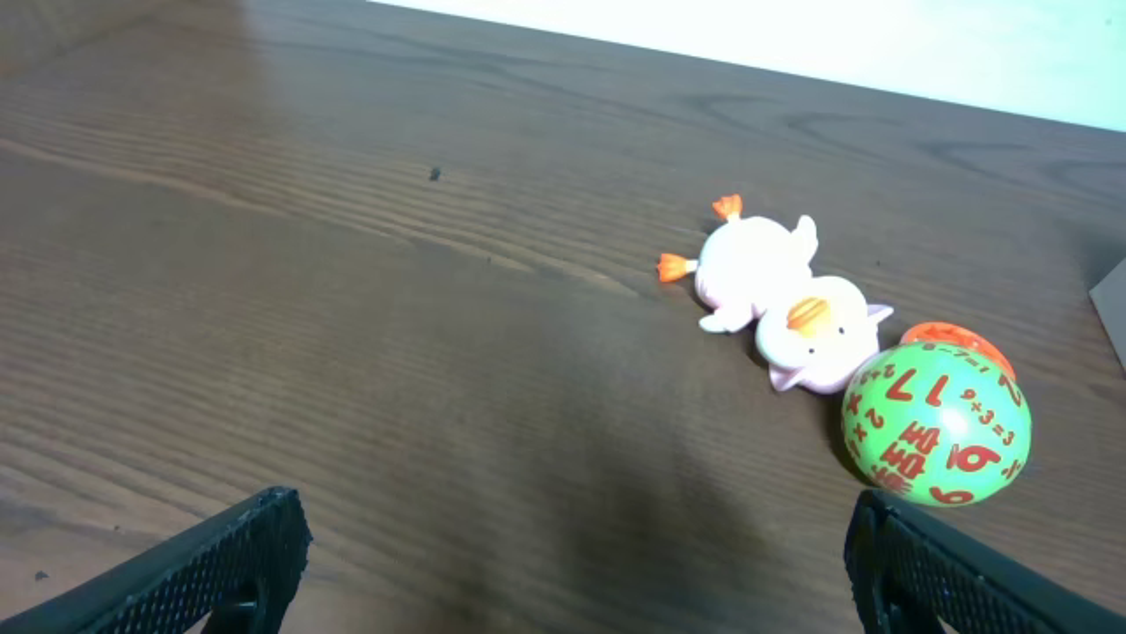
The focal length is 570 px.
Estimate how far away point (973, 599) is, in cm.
6.7
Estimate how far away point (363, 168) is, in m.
0.386
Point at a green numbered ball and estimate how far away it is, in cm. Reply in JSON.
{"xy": [936, 407], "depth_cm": 20.7}
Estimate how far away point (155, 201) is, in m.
0.347
